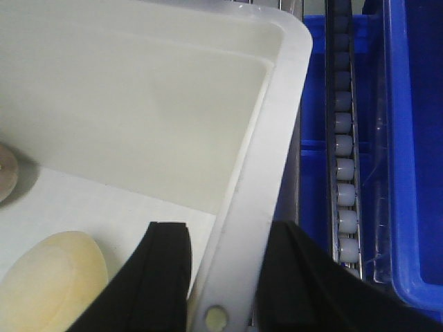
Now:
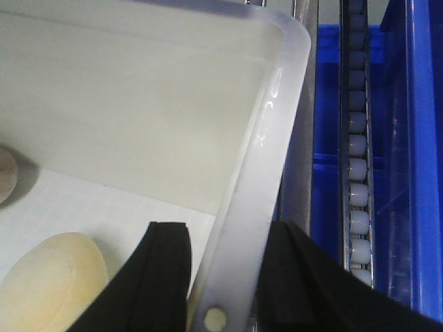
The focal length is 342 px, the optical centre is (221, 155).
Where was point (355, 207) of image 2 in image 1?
[343, 207]
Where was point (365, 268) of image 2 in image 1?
[354, 267]
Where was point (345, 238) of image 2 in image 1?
[334, 237]
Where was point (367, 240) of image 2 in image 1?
[356, 239]
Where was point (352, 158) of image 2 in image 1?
[339, 157]
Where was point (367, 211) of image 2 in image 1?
[355, 210]
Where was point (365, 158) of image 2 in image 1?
[352, 157]
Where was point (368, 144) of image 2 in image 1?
[355, 143]
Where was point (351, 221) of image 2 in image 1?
[340, 221]
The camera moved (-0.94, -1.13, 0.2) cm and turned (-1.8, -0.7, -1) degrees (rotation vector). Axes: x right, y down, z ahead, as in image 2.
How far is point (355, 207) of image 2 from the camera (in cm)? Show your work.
Match in image 1: (343, 207)
Lens distortion: small
Corrected for the turn = (343, 207) rotated by (1.8, 0.7, 1) degrees = (346, 198)
Shift in x = 346 - 355 = -9 px, too small to triangulate
Depth: about 41.1 cm
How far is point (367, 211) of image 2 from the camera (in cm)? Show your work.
Match in image 1: (355, 210)
Lens distortion: small
Corrected for the turn = (355, 210) rotated by (1.8, 0.7, 1) degrees = (358, 202)
Shift in x = 358 - 367 = -9 px, too small to triangulate
Depth: about 40.4 cm
